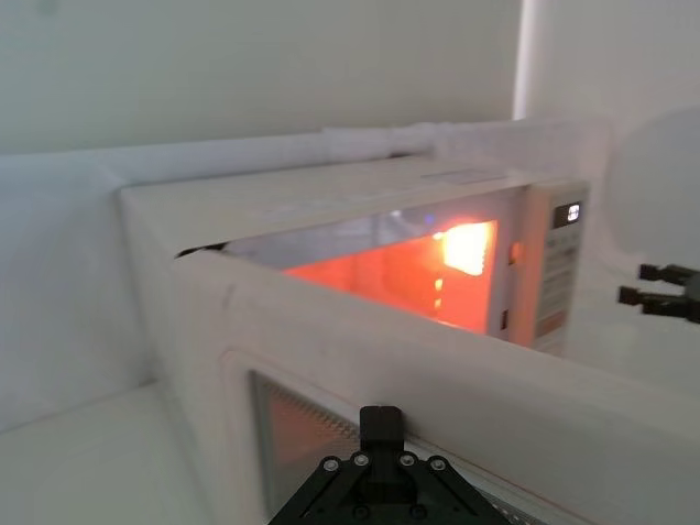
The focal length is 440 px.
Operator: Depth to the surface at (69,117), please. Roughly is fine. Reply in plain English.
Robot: Relative to the camera, the surface at (69,117) sits at a depth of 21 in.
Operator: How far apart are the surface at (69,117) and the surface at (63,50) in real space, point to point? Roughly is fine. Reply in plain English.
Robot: Between the surface at (69,117) and the surface at (63,50), the distance is 3 in.
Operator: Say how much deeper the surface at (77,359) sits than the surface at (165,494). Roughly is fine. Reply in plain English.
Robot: The difference in camera distance, the surface at (77,359) minus the surface at (165,494), is 4 in.
